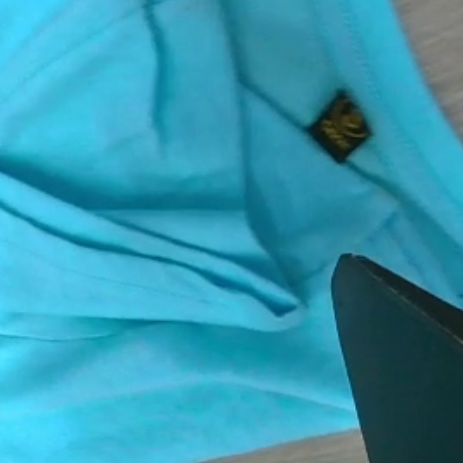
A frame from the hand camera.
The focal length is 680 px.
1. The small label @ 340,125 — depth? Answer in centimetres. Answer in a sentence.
The small label @ 340,125 has a depth from the camera of 21.3 centimetres.
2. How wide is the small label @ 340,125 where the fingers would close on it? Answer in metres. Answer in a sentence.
The estimated width of the small label @ 340,125 is 0.016 metres.
